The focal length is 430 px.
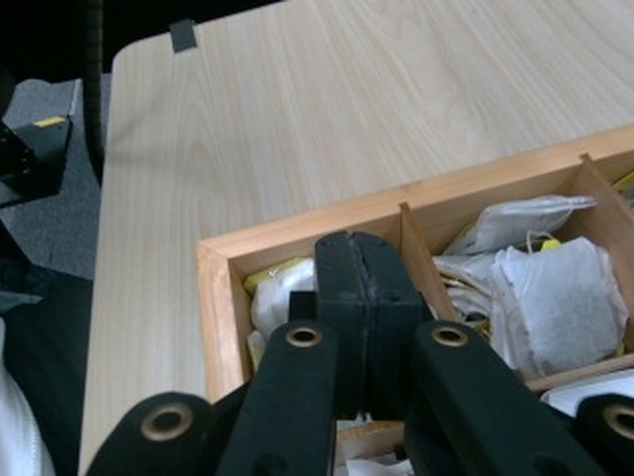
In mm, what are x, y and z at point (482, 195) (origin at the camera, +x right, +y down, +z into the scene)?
(61, -16, 160)

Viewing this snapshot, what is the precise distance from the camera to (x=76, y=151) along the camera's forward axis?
48.88 inches

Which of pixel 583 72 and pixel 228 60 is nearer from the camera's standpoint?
pixel 583 72

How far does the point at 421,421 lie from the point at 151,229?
0.767ft

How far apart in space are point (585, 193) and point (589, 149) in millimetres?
16

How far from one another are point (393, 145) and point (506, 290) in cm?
16.4

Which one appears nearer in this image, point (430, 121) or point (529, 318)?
point (529, 318)

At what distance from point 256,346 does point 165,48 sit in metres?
0.322

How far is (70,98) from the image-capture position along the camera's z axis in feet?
4.531

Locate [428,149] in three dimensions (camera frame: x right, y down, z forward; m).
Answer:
(0.070, -0.055, 0.270)

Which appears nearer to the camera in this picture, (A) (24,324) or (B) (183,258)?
(B) (183,258)

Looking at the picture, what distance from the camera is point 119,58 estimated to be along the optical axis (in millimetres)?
378

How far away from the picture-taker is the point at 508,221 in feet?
0.506

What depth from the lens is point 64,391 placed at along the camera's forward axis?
260 millimetres

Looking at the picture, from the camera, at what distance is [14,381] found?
0.262 metres

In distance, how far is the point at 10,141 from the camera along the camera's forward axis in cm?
110.9

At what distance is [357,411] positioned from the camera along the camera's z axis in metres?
0.081

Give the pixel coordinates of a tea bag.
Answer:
(284, 288)
